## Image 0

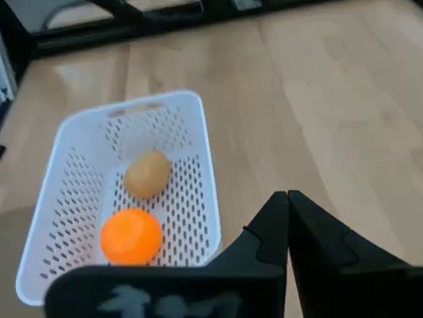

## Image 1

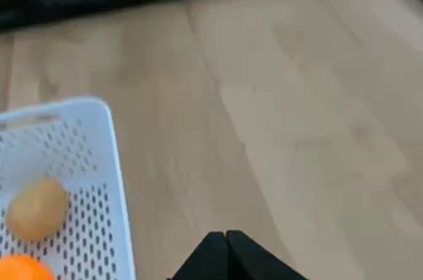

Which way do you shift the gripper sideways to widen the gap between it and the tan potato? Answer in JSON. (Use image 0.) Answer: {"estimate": "right"}
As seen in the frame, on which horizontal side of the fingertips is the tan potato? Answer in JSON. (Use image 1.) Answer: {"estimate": "left"}
